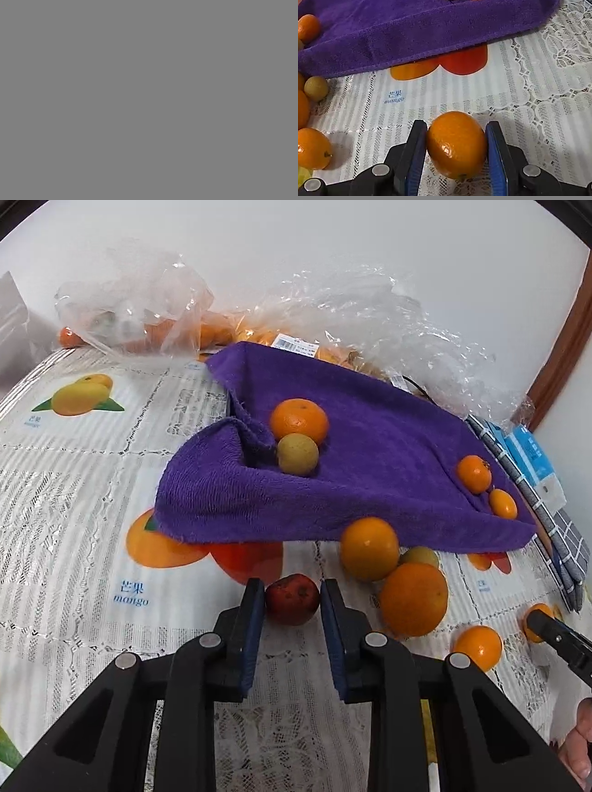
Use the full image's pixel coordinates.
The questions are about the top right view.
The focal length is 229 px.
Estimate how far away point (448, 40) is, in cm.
17.5
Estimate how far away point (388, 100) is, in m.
0.168
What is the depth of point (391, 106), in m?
0.164
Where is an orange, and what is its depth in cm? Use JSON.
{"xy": [456, 144], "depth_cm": 10.1}
